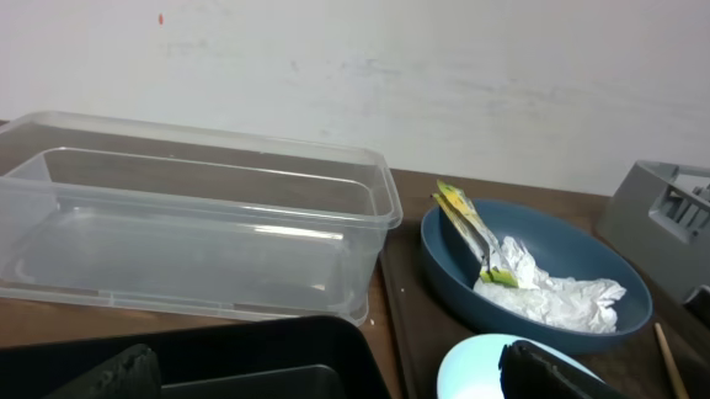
- Please tell me the depth of the black tray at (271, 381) as seen from the camera.
- 270 mm
- Please tell me the depth of the wide blue dish at (569, 253) as seen from the camera.
- 412 mm
- If you want to line up with the black tray, is it a left or a right move?
- left
- Before grasping the wide blue dish at (569, 253), should you move the gripper right? Return a boolean.
- true
- From the hand camera, give the black tray's vertical offset from the gripper centerline.
- 143 mm down
